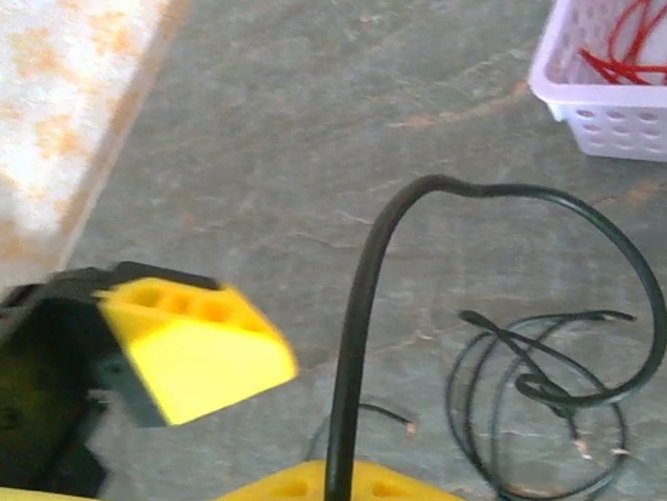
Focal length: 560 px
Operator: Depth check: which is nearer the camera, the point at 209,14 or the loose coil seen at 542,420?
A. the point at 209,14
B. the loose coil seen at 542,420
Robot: B.
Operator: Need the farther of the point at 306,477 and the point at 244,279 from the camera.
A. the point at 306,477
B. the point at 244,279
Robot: B.
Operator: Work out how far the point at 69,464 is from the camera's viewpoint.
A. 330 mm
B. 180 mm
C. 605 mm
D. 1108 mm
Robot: B.
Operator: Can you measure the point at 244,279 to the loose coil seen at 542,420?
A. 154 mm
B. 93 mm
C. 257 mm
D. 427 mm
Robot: C.
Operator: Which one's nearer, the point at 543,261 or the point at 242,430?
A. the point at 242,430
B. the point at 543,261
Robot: B.
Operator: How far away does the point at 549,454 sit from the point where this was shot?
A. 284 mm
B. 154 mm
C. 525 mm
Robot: A.
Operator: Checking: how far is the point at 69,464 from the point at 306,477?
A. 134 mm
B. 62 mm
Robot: A.
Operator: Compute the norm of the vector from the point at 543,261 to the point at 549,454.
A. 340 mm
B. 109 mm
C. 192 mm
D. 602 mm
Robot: B.
